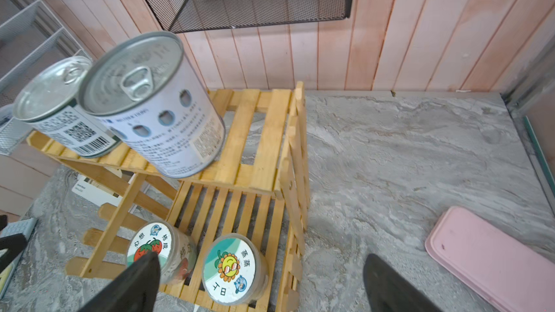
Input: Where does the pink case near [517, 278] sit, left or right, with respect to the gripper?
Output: Right
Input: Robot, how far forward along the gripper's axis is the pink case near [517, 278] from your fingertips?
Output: 0.128 meters
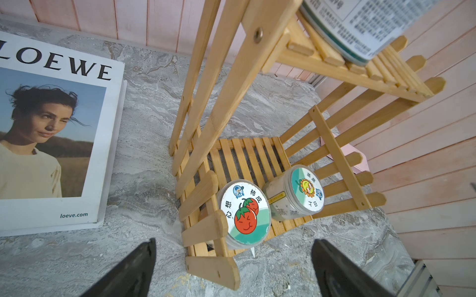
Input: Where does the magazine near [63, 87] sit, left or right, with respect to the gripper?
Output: Left
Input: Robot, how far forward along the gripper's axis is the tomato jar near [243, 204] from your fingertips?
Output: 0.107 meters
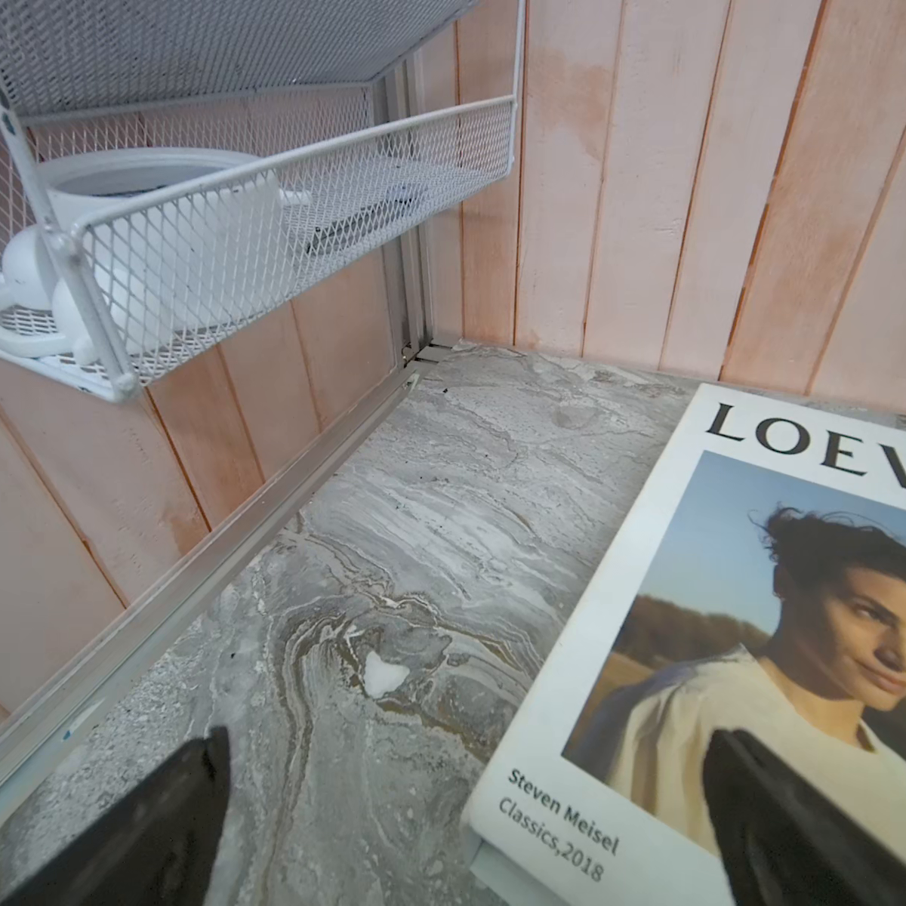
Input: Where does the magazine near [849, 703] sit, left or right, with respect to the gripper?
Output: Right
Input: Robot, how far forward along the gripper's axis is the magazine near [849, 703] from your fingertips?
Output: 0.050 meters
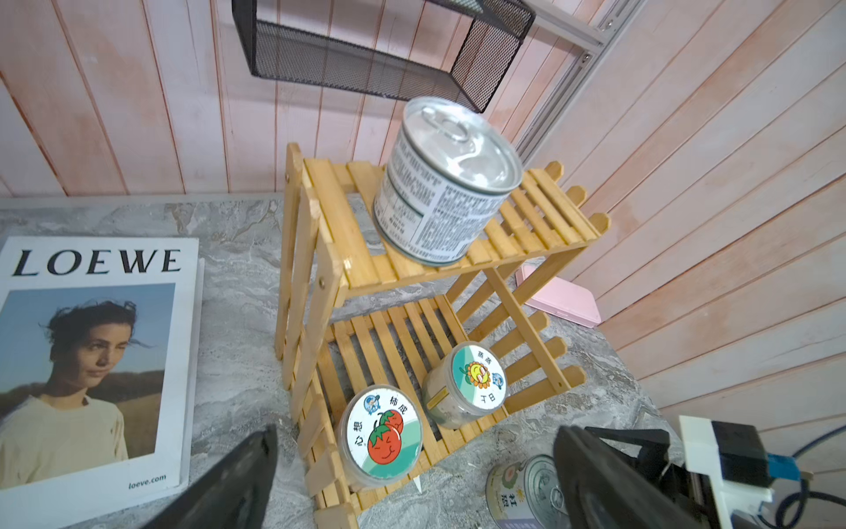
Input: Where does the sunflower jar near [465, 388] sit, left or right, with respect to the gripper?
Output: Right
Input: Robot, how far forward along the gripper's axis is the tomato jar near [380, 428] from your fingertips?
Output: 0.129 meters
